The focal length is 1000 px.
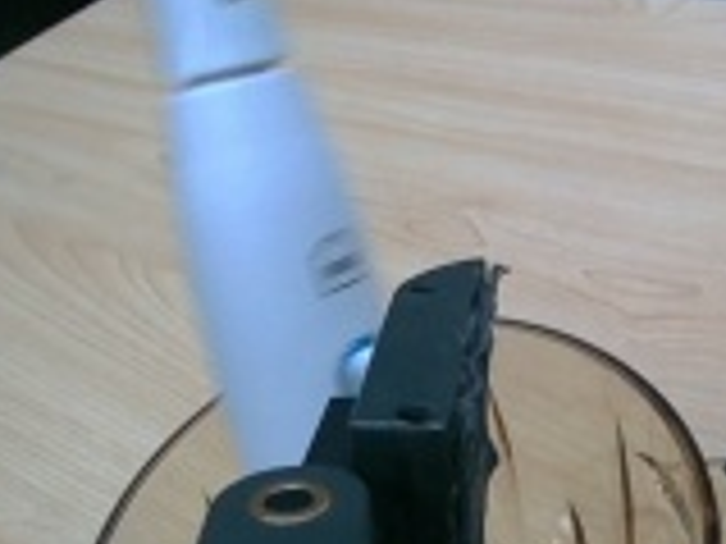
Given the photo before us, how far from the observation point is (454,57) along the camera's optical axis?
431 millimetres

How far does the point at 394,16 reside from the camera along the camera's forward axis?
1.564ft

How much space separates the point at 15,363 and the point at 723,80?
268 millimetres

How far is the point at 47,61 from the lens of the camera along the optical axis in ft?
1.717

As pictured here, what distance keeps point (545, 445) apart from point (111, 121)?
34.2 centimetres

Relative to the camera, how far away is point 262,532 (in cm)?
6.6

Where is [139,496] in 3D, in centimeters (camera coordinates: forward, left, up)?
(13.7, 2.8, -2.9)

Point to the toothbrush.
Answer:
[257, 212]

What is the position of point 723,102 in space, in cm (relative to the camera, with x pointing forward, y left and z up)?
(35.5, -13.5, 6.3)

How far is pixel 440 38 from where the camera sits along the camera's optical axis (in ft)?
1.465

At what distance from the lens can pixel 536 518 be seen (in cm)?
17.1

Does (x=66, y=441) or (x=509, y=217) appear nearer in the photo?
(x=66, y=441)

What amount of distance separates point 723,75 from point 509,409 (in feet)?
0.868

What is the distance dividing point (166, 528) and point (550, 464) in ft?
0.197

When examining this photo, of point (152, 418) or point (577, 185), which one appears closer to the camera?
point (152, 418)

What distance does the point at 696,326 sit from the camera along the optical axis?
0.886 feet

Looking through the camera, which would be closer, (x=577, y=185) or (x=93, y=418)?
(x=93, y=418)

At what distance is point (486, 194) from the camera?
345 millimetres
